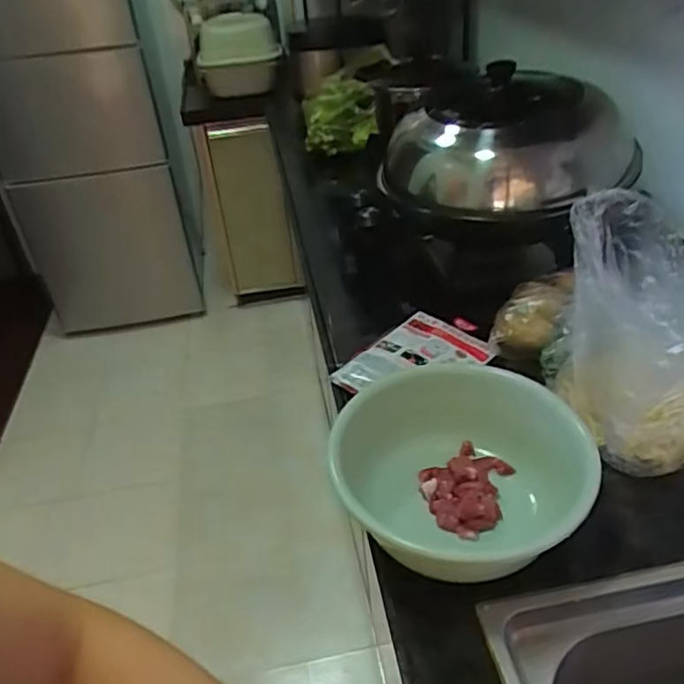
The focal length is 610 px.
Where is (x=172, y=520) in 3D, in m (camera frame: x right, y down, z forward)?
(-0.435, 0.457, 1.567)

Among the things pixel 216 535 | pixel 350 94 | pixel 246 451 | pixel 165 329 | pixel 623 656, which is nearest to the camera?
pixel 623 656

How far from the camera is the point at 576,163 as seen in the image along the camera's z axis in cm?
84.3

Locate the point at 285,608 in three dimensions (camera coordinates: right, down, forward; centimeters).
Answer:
(-12.6, 58.7, 134.5)

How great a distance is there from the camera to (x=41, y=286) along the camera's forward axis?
212.2cm

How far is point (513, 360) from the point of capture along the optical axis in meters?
0.799

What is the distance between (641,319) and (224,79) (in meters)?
1.465

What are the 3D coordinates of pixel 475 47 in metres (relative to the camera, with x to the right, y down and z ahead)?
(0.326, -0.722, 1.495)

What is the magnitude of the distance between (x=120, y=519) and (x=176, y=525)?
14.3cm

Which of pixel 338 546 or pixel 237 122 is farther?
pixel 237 122

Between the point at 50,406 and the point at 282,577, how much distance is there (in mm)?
963

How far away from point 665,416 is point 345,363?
0.383 metres

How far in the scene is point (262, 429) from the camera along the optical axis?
1.706 meters

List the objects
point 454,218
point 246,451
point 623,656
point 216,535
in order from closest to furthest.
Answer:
point 623,656, point 454,218, point 216,535, point 246,451

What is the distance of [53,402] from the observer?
190.0cm

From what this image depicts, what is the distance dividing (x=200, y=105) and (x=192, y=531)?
3.926ft

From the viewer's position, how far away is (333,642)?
1263mm

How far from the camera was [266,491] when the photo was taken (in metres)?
1.571

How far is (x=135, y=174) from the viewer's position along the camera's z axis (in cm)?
175.8

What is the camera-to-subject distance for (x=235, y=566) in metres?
1.447

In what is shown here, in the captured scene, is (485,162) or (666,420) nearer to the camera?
(666,420)

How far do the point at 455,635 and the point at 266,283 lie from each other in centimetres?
177.2

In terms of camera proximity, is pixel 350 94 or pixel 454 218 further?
pixel 350 94
